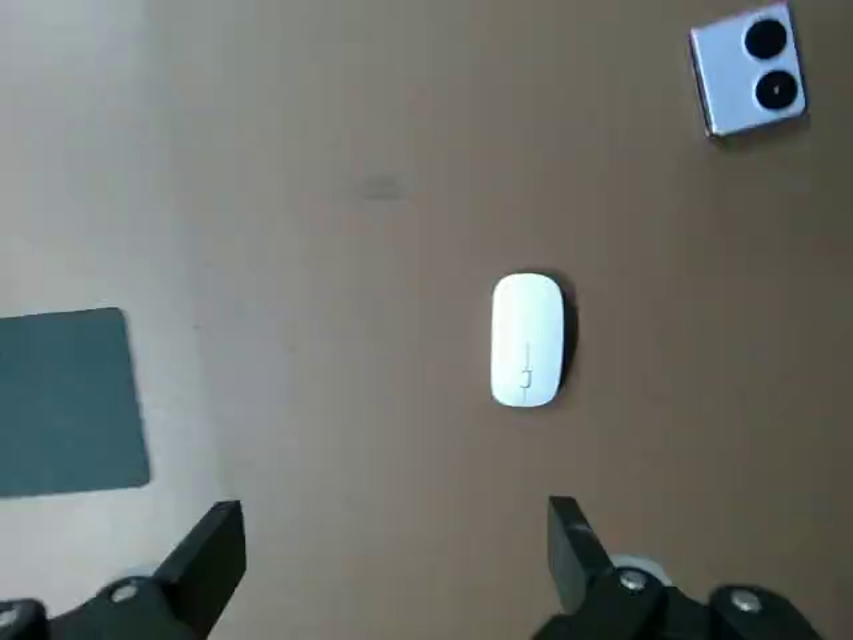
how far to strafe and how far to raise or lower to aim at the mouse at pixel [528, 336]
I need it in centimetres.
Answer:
right by 8.9cm and up by 1.2cm
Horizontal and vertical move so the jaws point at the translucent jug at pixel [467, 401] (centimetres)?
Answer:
no translucent jug in view
